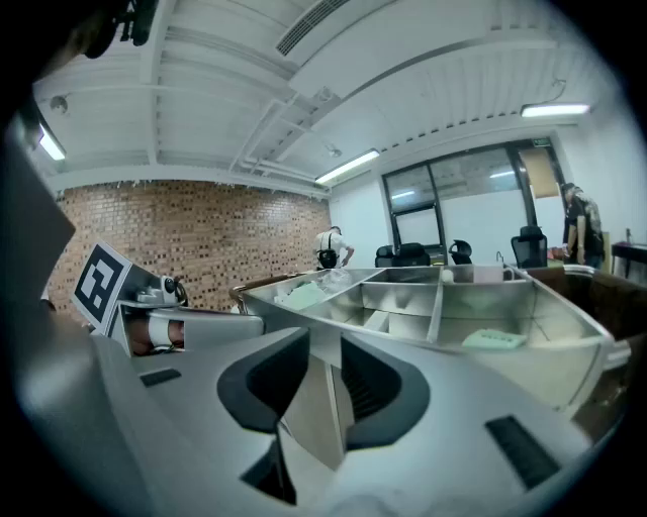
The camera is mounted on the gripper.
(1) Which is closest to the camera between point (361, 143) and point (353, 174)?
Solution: point (361, 143)
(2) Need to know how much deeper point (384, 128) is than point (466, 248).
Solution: 0.64 metres
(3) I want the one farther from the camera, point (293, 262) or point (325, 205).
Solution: point (325, 205)
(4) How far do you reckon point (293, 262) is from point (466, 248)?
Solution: 2.55 metres
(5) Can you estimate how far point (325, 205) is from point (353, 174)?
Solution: 1.00 metres
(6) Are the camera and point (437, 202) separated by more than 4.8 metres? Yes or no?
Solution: no
